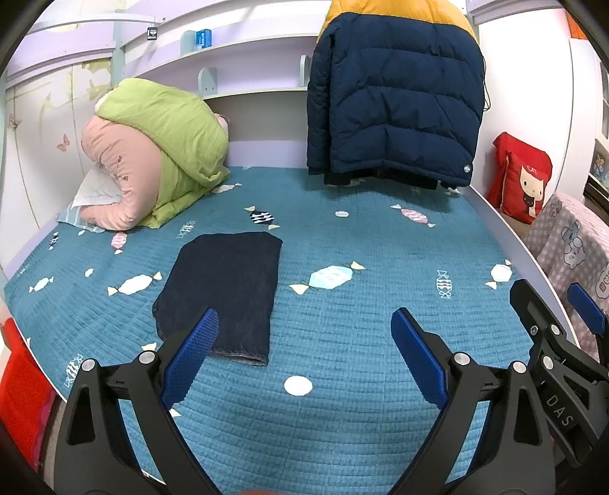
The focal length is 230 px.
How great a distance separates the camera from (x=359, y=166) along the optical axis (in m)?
0.71

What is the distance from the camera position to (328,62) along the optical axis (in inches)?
20.38

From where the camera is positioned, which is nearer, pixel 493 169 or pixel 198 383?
pixel 198 383

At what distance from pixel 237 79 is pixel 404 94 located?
0.74 m

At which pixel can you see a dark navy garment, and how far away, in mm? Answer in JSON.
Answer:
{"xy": [225, 289], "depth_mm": 445}

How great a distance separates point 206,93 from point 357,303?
107.0 cm

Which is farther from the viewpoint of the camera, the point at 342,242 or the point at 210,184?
the point at 210,184

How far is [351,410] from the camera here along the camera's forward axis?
291 mm

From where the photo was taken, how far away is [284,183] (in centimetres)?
95.5

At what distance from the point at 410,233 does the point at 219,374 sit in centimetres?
62.6

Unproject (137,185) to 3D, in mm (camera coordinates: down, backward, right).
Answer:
(-210, -609, -561)

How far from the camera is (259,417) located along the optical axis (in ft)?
0.92

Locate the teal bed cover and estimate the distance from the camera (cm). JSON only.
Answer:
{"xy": [343, 297], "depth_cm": 48.1}

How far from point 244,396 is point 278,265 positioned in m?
0.30

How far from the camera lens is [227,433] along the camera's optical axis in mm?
253

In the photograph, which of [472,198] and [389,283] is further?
[472,198]

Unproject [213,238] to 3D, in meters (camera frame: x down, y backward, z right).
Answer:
(-0.026, -0.576, -0.242)

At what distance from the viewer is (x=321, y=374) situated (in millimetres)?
345

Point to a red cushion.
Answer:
(522, 179)

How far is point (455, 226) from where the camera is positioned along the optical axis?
688mm
